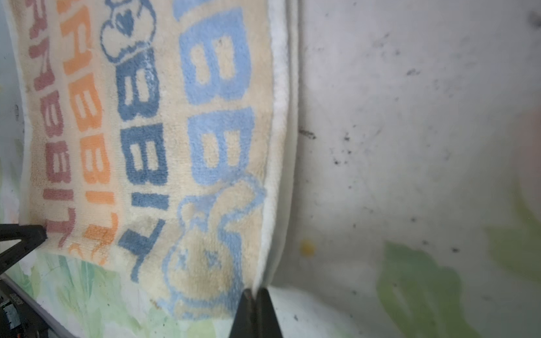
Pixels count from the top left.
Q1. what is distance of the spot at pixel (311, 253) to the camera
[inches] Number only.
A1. 4

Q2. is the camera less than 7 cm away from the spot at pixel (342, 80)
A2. No.

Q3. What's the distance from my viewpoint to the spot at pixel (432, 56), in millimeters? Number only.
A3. 76

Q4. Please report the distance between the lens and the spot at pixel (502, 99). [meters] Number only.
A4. 0.07

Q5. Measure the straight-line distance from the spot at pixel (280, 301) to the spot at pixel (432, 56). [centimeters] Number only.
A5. 11

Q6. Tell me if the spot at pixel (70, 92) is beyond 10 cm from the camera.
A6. Yes.

